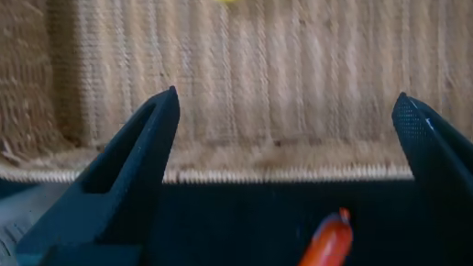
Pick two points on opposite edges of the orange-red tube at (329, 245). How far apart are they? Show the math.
Real span ≈ 2.9 cm
Opposite edges: (313, 237), (347, 254)
Apparent span = √((347 - 313)² + (254 - 237)²) = 38 px
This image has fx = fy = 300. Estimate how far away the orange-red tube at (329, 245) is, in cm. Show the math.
Distance = focal length · real span / apparent span = 300 · 2.9 / 38 = 22.9 cm
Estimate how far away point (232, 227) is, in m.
0.252
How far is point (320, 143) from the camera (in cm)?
23.7
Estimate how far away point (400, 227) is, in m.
0.245
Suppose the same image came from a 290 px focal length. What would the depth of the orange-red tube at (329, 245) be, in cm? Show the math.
Distance = focal length · real span / apparent span = 290 · 2.9 / 38 = 22.1 cm
